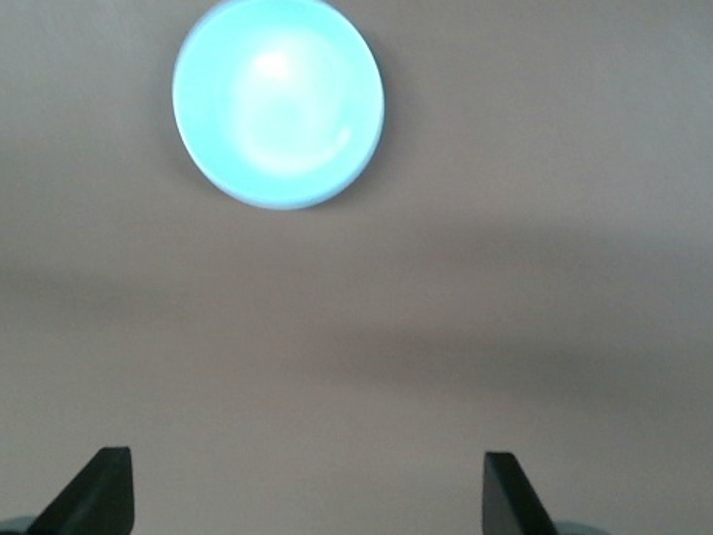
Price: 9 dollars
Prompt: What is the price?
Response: 9 dollars

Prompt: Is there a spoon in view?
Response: No, there is no spoon in view.

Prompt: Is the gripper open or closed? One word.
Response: Open

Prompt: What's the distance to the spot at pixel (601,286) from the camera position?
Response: 41.5 centimetres

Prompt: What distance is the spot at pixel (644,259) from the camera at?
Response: 41.1 centimetres

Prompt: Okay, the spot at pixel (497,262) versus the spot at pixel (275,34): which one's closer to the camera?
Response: the spot at pixel (275,34)

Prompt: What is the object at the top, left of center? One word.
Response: Bowl

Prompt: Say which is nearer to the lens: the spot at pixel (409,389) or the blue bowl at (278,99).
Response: the blue bowl at (278,99)

